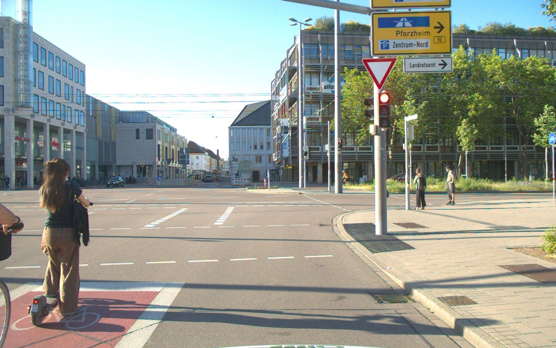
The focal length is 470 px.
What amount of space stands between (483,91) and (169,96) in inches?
1627

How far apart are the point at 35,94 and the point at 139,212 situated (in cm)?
5848

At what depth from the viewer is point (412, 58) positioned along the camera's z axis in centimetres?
1110

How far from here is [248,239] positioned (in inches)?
413

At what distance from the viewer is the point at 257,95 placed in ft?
113

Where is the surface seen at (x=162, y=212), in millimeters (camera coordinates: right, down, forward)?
(-4542, 1478, 17656)

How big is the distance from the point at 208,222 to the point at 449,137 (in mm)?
55882

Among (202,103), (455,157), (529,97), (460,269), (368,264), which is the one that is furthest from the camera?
(455,157)

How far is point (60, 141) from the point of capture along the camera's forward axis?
75.4 m

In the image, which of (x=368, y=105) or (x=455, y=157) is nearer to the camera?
(x=368, y=105)

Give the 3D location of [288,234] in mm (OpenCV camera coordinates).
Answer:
(141, 1465, 11411)

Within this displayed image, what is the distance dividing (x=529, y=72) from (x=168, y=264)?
200 ft

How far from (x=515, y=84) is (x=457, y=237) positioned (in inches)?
2086

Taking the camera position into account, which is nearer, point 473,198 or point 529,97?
point 473,198

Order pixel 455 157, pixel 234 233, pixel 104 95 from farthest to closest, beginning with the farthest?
1. pixel 455 157
2. pixel 104 95
3. pixel 234 233

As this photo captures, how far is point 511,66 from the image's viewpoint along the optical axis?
57805mm

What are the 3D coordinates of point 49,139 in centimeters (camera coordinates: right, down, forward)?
(-3532, -463, 7072)

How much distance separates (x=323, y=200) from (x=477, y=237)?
45.5 feet

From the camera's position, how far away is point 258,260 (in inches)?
316

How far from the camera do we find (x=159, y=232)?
38.4 ft

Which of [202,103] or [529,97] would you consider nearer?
[202,103]

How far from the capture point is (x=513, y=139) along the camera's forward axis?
7119cm

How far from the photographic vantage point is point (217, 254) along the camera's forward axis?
8.60 m
